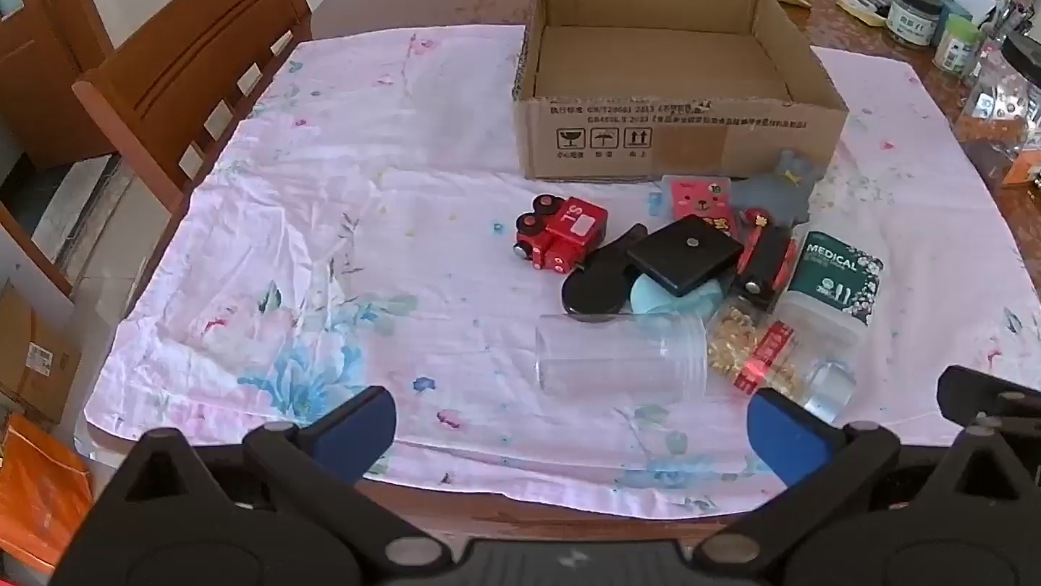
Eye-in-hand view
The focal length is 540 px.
Check this for me: is the red toy train narrower than 0.02 m? Answer yes or no.
no

Given that the cardboard box near (636, 80) won't move, must the pale pink floral cloth near (339, 256) go left or right to reach it?
right

Which direction, right or left, would a robot push the pale pink floral cloth near (339, 256) to get it to the red toy train?
right

